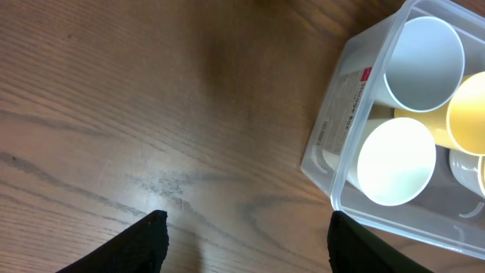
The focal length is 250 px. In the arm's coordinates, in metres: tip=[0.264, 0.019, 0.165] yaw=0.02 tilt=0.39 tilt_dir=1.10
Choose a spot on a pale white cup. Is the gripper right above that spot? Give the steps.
Pale white cup: at (389, 174)
Spot straight below the gripper: (212, 150)
Error right in the image ~ 0.149 m
Error up in the image ~ -0.010 m
Image right, in the arm's axes = (cos(yaw), sin(yaw)) = (cos(0.02), sin(0.02)) = (1.000, 0.020)
Image up, in the arm's axes = (-sin(yaw), cos(yaw)) = (-0.020, 1.000)
Move = error right * image right + error up * image up = 0.149 * (1.000, 0.020) + (-0.010) * (-0.020, 1.000) = (0.149, -0.007) m
New position = tip + move = (0.264, 0.019) + (0.149, -0.007) = (0.413, 0.012) m
Length of the move = sqrt(0.149**2 + (-0.007)**2) = 0.149 m
Lined up (within 0.02 m)? 0.149 >= 0.02, so no
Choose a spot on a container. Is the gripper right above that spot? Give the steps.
Container: at (445, 218)
Spot straight below the gripper: (212, 150)
Error right in the image ~ 0.320 m
Error up in the image ~ -0.102 m
Image right, in the arm's axes = (cos(yaw), sin(yaw)) = (cos(0.02), sin(0.02)) = (1.000, 0.020)
Image up, in the arm's axes = (-sin(yaw), cos(yaw)) = (-0.020, 1.000)
Move = error right * image right + error up * image up = 0.320 * (1.000, 0.020) + (-0.102) * (-0.020, 1.000) = (0.322, -0.096) m
New position = tip + move = (0.264, 0.019) + (0.322, -0.096) = (0.586, -0.077) m
Length of the move = sqrt(0.322**2 + (-0.096)**2) = 0.336 m
Lined up (within 0.02 m)? 0.336 >= 0.02, so no
